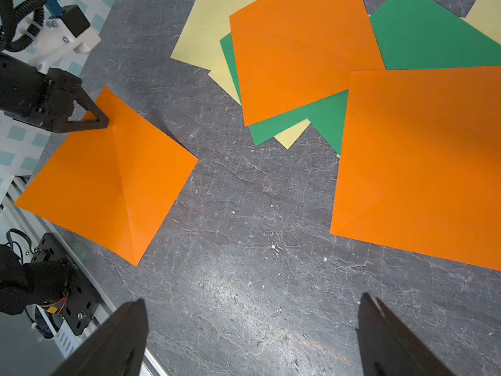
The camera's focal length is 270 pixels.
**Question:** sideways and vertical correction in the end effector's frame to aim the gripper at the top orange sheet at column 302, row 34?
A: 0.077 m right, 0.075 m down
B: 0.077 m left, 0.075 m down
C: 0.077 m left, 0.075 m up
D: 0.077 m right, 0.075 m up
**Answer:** D

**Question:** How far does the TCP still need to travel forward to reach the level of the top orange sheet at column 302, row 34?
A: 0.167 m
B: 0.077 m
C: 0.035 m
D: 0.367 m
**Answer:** D

